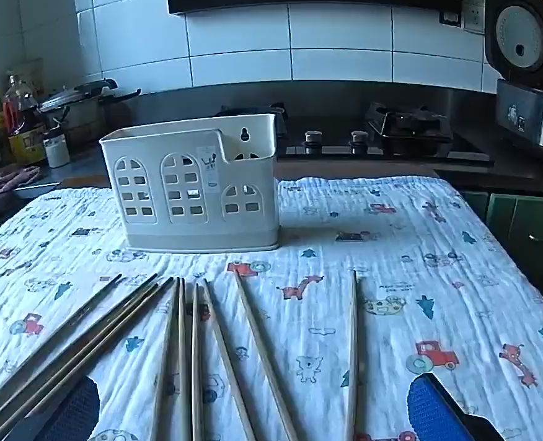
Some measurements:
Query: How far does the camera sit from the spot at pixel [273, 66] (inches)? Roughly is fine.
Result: approx. 46 inches
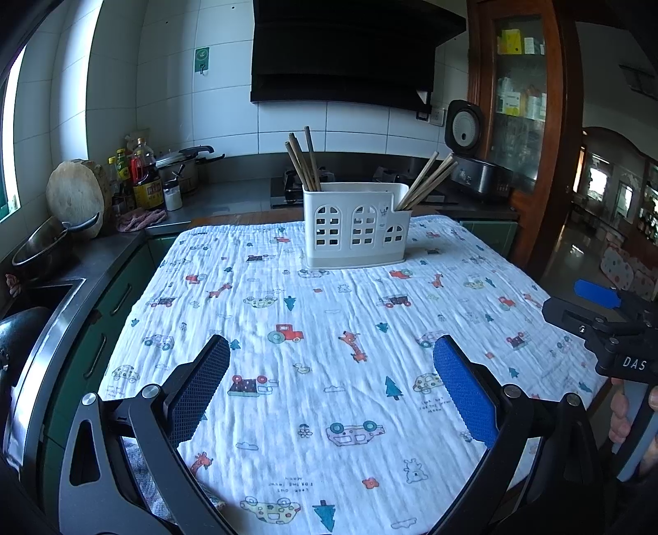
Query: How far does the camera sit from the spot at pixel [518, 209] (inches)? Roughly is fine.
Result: approx. 39 inches
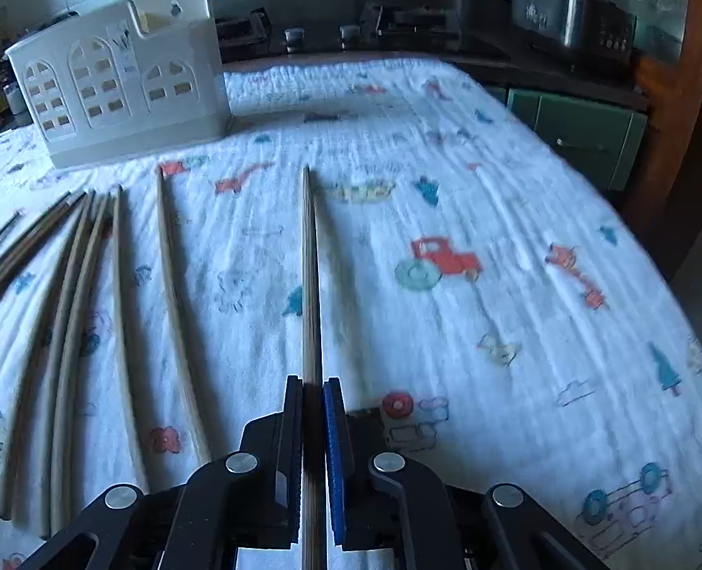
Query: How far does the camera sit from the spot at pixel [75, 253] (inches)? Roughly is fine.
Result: approx. 7 inches
